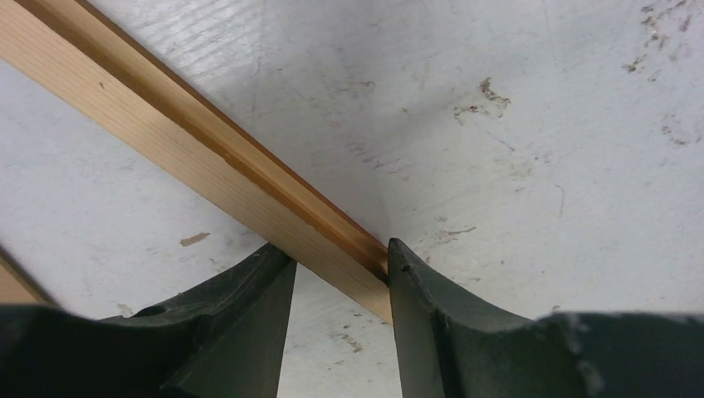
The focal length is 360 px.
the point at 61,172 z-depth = 12 cm.
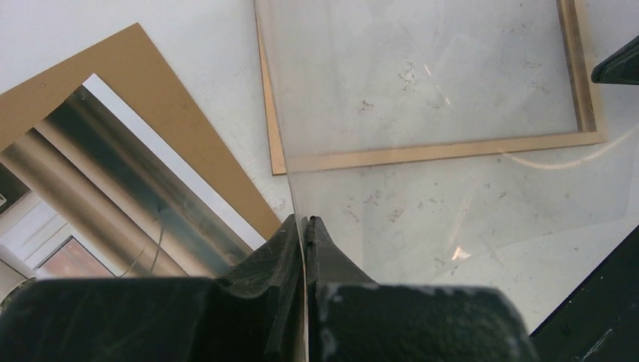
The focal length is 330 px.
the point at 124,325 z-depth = 3 cm.
